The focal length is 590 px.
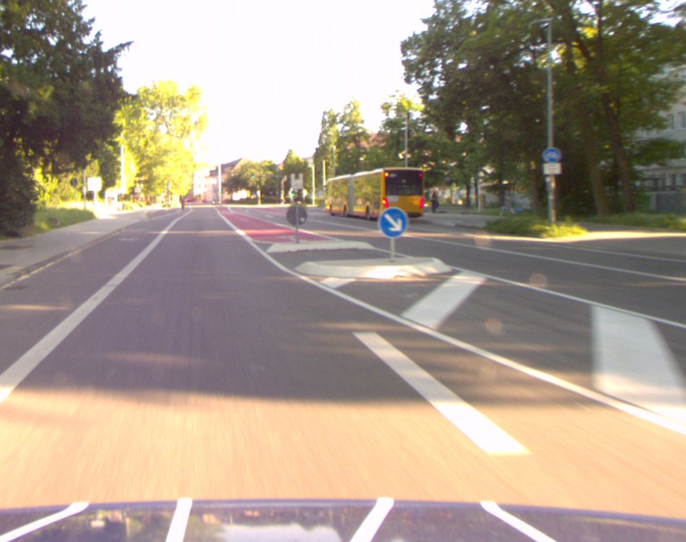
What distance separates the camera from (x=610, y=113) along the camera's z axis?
32241mm

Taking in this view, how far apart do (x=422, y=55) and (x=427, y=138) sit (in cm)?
4429

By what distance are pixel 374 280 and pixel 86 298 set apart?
5.14m

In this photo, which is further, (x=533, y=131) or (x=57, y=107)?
(x=533, y=131)

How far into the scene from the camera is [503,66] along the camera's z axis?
3228cm

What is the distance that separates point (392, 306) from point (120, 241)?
15458 millimetres

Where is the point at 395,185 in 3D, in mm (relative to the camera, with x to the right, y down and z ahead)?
(2693, -5212, 37076)

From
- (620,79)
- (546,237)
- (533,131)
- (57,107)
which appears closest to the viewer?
(57,107)

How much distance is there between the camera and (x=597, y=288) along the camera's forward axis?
11503 millimetres

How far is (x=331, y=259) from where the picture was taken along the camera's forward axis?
1520 centimetres

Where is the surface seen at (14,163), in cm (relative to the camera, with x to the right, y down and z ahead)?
(-1215, -391, 1953)

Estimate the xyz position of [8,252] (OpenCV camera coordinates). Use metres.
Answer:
(-9.96, -0.45, 15.92)

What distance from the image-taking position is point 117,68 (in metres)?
20.1

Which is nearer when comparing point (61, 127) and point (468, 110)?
point (61, 127)

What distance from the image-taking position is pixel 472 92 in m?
31.4

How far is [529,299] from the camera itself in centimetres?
996

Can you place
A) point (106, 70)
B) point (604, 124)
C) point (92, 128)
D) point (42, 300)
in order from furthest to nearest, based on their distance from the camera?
point (604, 124)
point (106, 70)
point (92, 128)
point (42, 300)

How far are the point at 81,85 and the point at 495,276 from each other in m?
13.5

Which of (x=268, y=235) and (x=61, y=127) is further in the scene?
(x=268, y=235)

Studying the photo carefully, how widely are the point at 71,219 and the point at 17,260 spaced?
20.8 m

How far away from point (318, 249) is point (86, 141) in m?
8.54

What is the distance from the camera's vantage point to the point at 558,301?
389 inches

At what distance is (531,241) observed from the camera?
79.8 feet
